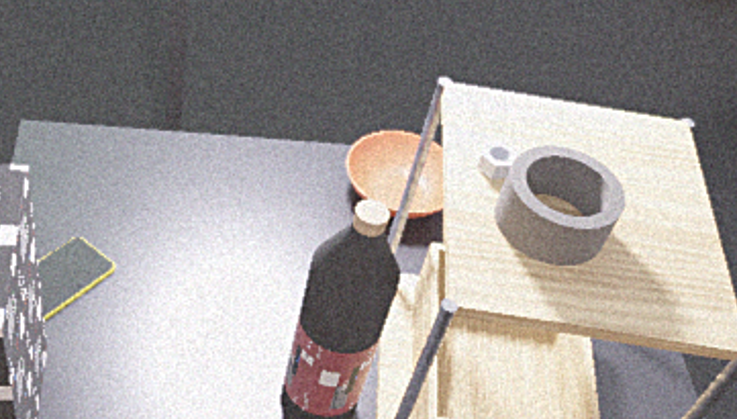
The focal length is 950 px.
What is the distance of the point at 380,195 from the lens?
4.360ft

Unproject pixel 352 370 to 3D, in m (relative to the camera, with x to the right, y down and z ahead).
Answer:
(-0.016, 0.165, 0.962)

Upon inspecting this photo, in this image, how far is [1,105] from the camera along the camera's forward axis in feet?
8.631

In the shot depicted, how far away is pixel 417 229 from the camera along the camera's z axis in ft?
4.269

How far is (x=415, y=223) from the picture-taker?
1.309m

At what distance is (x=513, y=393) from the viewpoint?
1.118 metres

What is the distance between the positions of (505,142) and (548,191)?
0.076 metres

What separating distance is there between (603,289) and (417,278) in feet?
1.311

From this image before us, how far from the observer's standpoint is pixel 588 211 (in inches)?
35.41

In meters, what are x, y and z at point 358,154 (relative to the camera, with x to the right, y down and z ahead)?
(-0.015, -0.075, 1.335)

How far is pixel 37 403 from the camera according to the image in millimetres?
977

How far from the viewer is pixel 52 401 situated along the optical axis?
1.001 m
